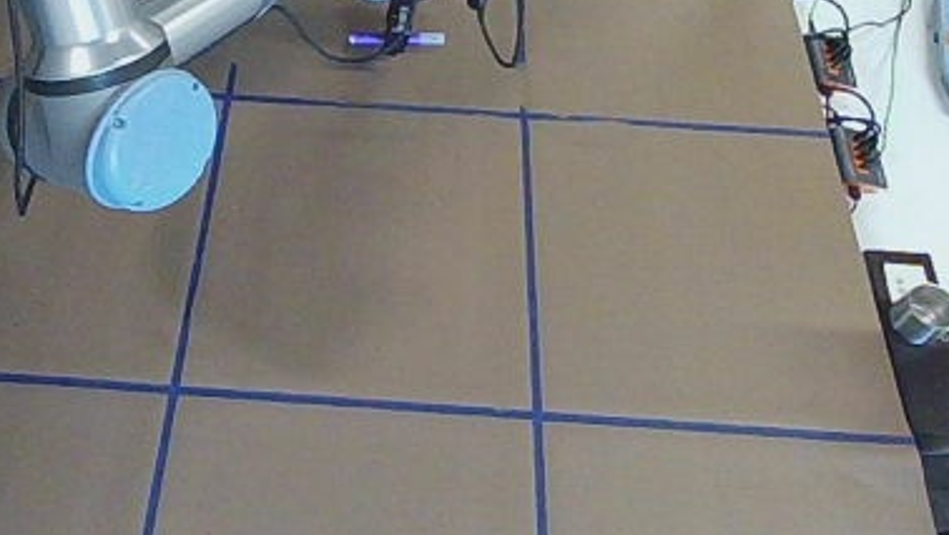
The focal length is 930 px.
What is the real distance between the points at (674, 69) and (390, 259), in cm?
49.9
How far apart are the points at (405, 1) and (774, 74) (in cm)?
53.4
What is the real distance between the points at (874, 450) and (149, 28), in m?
0.865
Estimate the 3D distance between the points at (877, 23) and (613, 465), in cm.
90.9
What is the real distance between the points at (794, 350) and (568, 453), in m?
0.297
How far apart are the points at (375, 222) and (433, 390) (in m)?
0.221
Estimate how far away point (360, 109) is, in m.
1.244
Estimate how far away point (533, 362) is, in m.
1.044
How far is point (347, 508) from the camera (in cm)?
95.2
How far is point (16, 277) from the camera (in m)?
1.103
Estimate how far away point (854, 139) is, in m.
1.297
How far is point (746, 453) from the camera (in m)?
0.983
